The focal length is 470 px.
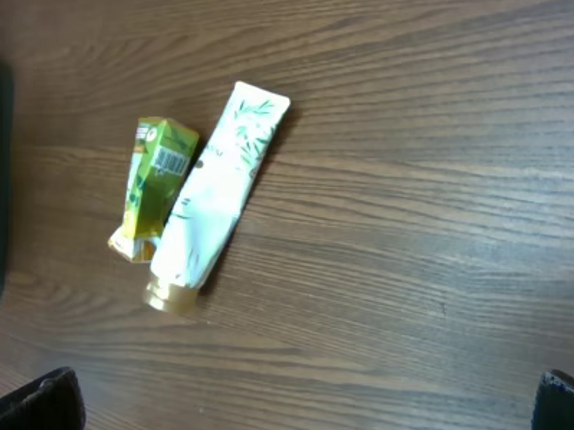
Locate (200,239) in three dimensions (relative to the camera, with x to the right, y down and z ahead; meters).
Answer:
(-0.075, 0.021, 0.410)

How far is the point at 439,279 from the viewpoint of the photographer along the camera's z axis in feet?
1.126

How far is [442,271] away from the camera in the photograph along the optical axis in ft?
1.124

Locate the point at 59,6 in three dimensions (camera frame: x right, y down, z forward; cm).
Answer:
(-28.5, -26.2, 59.7)

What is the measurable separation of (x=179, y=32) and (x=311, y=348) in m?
0.346

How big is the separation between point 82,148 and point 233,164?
0.818 feet

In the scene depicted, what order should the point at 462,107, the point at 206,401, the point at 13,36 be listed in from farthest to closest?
the point at 13,36
the point at 206,401
the point at 462,107

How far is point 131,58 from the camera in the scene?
52.5 centimetres

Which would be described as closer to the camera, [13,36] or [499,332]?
[499,332]

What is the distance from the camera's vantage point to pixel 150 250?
0.430m

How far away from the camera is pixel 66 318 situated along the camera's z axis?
21.51 inches

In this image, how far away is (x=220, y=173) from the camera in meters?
0.401

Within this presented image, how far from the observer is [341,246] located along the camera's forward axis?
0.384 m

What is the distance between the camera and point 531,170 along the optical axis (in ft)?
1.043

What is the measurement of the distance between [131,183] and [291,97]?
0.532 ft

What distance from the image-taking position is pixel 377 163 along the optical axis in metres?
0.374

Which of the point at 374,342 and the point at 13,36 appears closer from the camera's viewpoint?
the point at 374,342

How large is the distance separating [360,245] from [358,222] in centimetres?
1.9

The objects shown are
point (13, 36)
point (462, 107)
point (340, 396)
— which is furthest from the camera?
point (13, 36)

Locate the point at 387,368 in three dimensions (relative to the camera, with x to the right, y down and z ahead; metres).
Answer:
(0.079, 0.120, 0.357)

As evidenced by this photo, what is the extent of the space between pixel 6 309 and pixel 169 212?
0.328 m

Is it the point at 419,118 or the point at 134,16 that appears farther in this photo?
the point at 134,16

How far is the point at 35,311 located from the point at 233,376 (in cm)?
30.0
